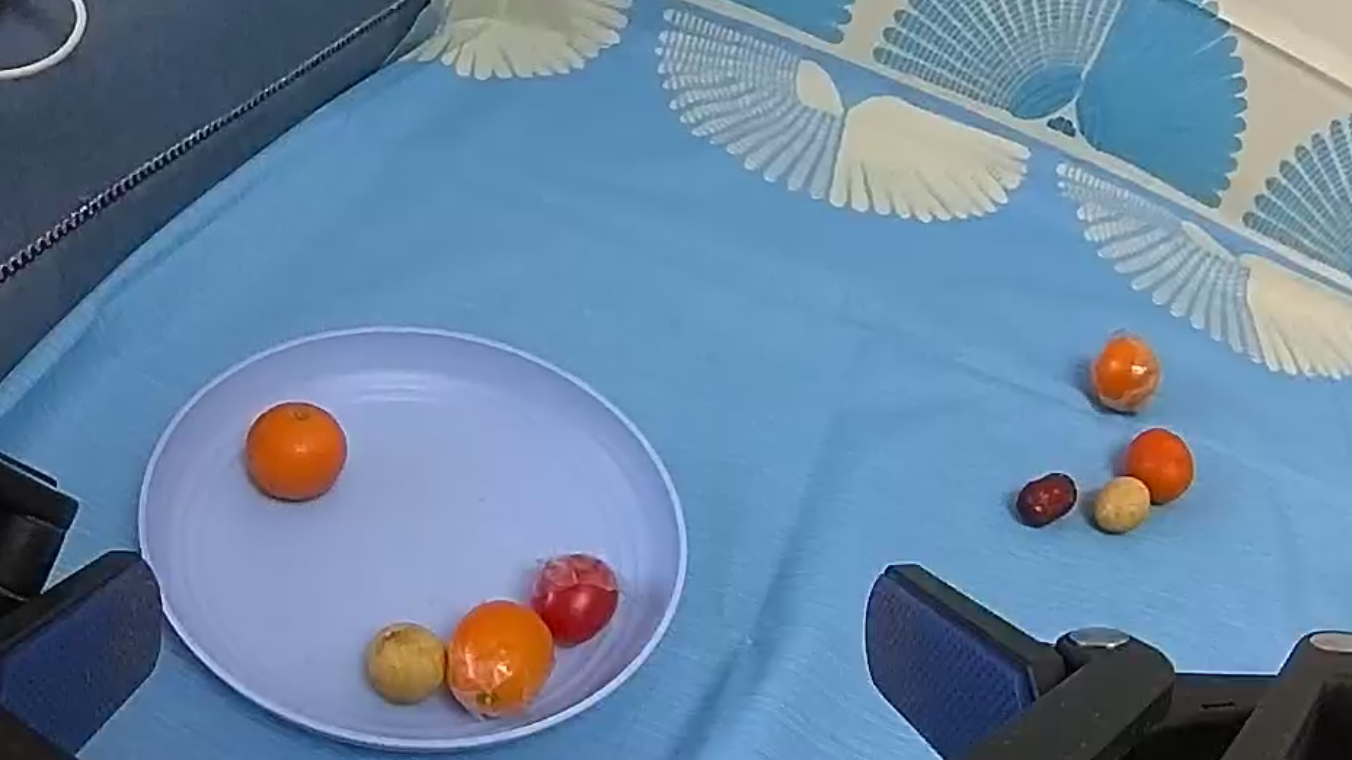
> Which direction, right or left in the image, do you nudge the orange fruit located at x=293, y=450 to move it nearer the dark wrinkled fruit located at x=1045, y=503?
Right.
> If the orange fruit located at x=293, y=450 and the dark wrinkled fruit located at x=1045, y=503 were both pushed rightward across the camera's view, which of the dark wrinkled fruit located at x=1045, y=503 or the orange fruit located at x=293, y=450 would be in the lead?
The dark wrinkled fruit.
